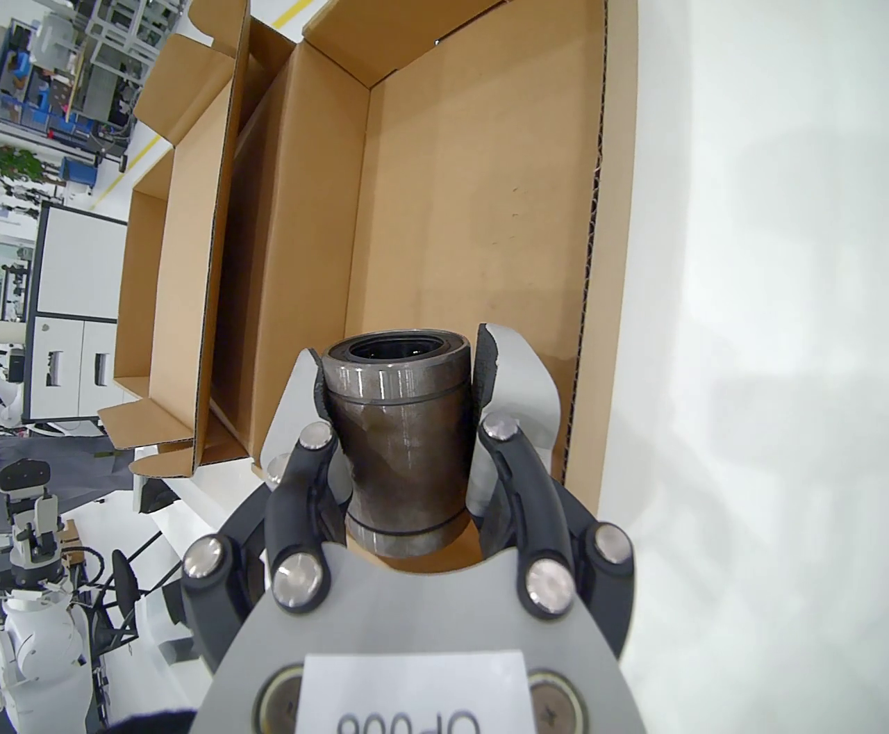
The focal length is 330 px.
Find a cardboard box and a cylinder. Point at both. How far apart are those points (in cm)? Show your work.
Cardboard box: at (408, 174), depth ~ 23.8 cm
Cylinder: at (399, 398), depth ~ 9.5 cm
Offset across the image ~ 14.1 cm
Depth offset = 23.8 - 9.5 = 14.3 cm
Total distance = sqrt(offset across the image**2 + depth offset**2) = sqrt(14.1**2 + 14.3**2) = 20.1 cm
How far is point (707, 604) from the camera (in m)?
0.13
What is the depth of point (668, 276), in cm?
14.2
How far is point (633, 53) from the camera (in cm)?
11.4
